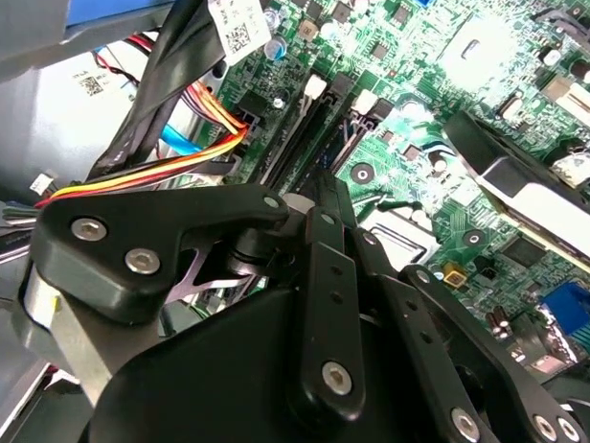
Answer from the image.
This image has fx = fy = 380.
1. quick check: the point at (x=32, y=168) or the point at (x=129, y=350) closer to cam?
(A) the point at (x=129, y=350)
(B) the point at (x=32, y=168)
(A)
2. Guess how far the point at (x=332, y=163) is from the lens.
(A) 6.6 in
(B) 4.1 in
(A)
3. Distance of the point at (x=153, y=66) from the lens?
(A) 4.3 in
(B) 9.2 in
(A)
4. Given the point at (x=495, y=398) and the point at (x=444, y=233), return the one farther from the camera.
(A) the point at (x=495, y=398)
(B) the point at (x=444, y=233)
(B)
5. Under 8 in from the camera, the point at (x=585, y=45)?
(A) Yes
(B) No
(A)
